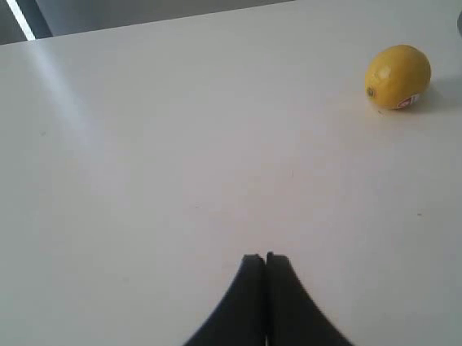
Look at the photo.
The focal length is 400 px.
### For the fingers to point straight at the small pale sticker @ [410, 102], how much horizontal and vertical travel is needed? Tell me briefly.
It needs 5.6 inches to the right and 0.2 inches up.

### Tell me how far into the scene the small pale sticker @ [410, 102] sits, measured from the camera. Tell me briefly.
It's 15.1 inches away.

